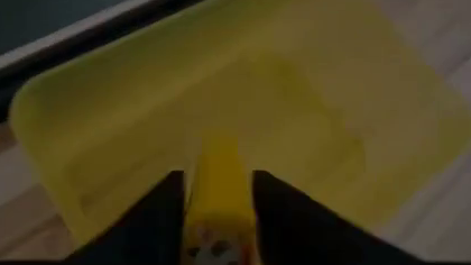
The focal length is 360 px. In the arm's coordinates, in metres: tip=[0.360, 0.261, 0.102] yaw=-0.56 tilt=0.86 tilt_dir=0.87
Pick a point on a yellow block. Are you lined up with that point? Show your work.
Yellow block: pixel (216, 216)
Going straight down, the gripper lands at: (220, 189)
Offset right in the image ≈ -0.007 m
Offset up in the image ≈ -0.015 m
Image right, in the arm's axes = (cos(yaw), sin(yaw)) = (cos(-0.56), sin(-0.56)) = (0.847, -0.531)
Image up, in the arm's axes = (-sin(yaw), cos(yaw)) = (0.531, 0.847)
Move = offset right × image right + offset up × image up = -0.007 × (0.847, -0.531) + (-0.015) × (0.531, 0.847) = (-0.014, -0.009) m
New position = tip + move = (0.360, 0.261) + (-0.014, -0.009) = (0.346, 0.252) m
Length of the move = √((-0.014)² + (-0.009)²) = 0.017 m
Lined up (within 0.02 m)? 0.017 < 0.02, so yes
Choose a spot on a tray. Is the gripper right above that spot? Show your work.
Tray: pixel (296, 90)
Going straight down, the gripper lands at: (220, 189)
Offset right in the image ≈ 0.074 m
Offset up in the image ≈ 0.096 m
Image right, in the arm's axes = (cos(yaw), sin(yaw)) = (cos(-0.56), sin(-0.56)) = (0.847, -0.531)
Image up, in the arm's axes = (-sin(yaw), cos(yaw)) = (0.531, 0.847)
Move = offset right × image right + offset up × image up = 0.074 × (0.847, -0.531) + 0.096 × (0.531, 0.847) = (0.114, 0.042) m
New position = tip + move = (0.360, 0.261) + (0.114, 0.042) = (0.474, 0.303) m
Length of the move = √(0.114² + 0.042²) = 0.121 m
Lined up (within 0.02 m)? 0.121 ≥ 0.02, so no
